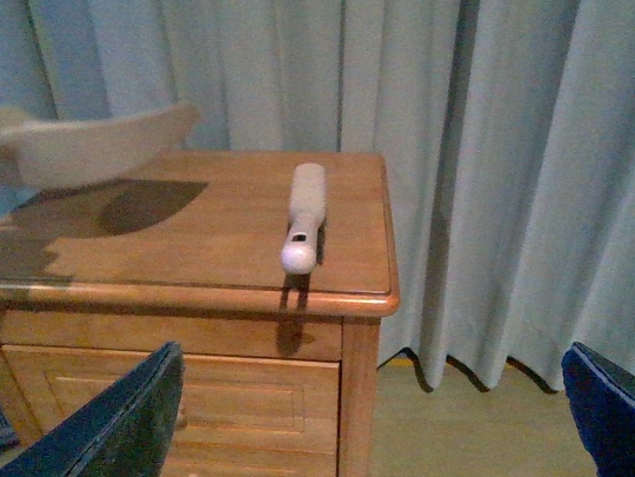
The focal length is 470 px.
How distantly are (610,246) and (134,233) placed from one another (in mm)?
772

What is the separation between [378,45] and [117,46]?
15.49 inches

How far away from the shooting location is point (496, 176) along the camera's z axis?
2.644 ft

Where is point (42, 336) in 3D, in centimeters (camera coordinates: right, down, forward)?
(-29.5, 10.5, 50.4)

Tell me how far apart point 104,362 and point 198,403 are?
0.11 metres

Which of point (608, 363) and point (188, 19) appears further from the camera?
point (188, 19)

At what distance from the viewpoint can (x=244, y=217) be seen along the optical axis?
1.890 ft

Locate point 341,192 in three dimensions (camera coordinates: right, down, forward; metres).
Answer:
(0.033, -0.061, 0.630)

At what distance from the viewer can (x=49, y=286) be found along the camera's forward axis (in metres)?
0.45

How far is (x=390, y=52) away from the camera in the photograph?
2.379ft

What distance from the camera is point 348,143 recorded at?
78.9cm

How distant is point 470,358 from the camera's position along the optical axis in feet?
3.41

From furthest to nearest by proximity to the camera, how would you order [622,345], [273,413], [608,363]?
[622,345] → [273,413] → [608,363]

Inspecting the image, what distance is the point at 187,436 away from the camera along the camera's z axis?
567 millimetres

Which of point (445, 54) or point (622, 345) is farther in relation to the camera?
point (622, 345)

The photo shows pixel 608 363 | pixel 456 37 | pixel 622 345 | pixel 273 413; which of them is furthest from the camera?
pixel 622 345

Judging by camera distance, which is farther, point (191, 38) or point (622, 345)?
point (622, 345)

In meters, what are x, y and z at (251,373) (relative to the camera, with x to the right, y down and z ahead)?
(-0.072, 0.147, 0.505)

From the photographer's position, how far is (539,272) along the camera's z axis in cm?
89.0

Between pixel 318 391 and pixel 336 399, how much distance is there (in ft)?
0.08

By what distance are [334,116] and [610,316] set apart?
699mm

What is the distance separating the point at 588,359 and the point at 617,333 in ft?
3.47

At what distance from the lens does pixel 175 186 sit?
648 millimetres
